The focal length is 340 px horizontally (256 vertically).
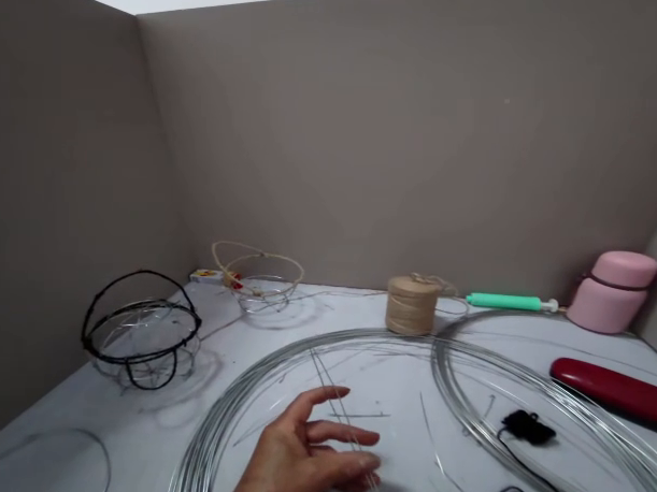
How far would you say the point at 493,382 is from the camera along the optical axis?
18.22 inches

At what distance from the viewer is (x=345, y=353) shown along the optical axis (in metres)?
0.509

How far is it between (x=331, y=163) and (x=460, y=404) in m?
0.785

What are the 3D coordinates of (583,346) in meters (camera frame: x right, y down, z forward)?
(0.384, 0.203, 0.550)

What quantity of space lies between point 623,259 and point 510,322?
0.676ft

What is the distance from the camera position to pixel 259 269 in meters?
0.797

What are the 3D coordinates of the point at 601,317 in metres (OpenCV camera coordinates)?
(0.436, 0.153, 0.583)

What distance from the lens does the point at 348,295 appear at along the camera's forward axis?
67.5 cm

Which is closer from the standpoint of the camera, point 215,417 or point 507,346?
point 215,417

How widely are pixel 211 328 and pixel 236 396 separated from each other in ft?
0.569

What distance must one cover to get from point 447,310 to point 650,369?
0.273 m

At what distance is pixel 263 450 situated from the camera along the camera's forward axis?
27.1 centimetres

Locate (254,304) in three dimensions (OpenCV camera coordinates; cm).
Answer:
(-14.0, 14.4, 63.6)

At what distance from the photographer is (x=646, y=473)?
0.361 m

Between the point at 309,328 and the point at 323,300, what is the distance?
0.103 meters

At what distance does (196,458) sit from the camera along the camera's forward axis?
349mm

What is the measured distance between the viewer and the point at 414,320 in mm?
534

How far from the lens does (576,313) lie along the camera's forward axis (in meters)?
0.603

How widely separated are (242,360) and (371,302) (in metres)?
0.273
